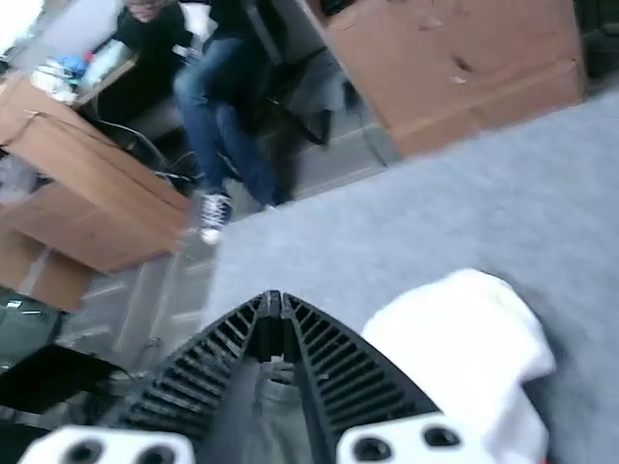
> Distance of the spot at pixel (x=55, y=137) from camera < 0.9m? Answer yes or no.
No.
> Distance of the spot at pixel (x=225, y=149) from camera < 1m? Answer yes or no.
No.
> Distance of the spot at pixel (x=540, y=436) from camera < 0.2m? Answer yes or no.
No.
